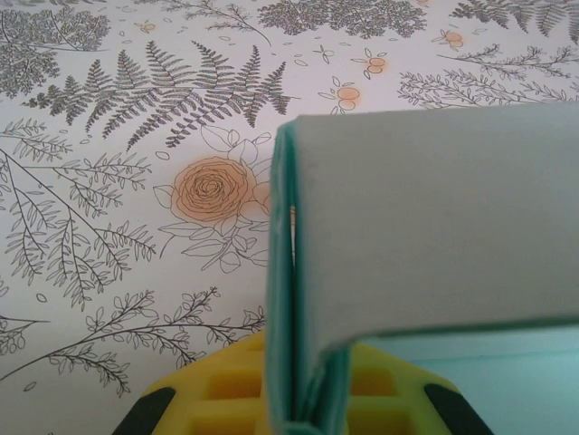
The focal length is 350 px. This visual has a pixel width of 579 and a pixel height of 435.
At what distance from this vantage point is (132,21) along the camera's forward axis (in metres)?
0.26

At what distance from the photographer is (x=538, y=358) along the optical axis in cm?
12.6

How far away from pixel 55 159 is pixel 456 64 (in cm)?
24.1

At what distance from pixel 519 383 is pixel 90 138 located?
8.93 inches

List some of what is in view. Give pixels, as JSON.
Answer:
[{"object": "paper box", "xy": [434, 218]}]

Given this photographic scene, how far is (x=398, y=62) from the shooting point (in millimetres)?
223

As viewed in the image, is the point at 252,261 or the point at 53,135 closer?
the point at 252,261

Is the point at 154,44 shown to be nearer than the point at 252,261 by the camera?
No

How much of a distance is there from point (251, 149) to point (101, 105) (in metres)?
0.10

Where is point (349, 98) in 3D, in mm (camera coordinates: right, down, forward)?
(33, -70, 205)

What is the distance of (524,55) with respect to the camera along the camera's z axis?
0.23 meters

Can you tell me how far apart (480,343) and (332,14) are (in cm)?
23.6

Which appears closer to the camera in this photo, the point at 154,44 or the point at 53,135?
the point at 53,135

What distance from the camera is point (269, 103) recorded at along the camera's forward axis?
0.670ft

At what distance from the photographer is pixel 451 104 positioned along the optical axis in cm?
20.0

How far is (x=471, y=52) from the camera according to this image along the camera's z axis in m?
0.23

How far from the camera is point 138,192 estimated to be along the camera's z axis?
0.17 meters

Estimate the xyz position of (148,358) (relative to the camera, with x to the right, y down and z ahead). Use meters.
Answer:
(-0.053, 0.052, 0.129)
